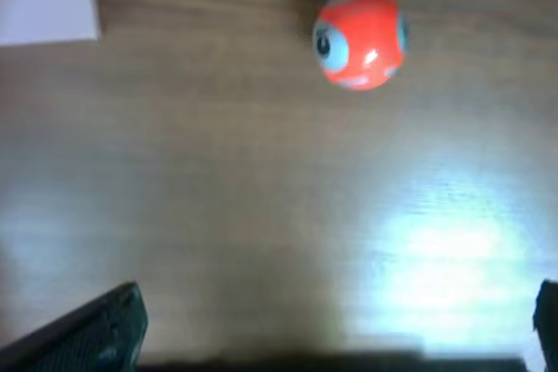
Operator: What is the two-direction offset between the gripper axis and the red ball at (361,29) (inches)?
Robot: To line the gripper up with the red ball at (361,29) in its own frame, it should move 0.7 in right and 2.0 in up.
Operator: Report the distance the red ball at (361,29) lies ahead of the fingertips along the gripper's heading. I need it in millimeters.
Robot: 168 mm along the approach axis.
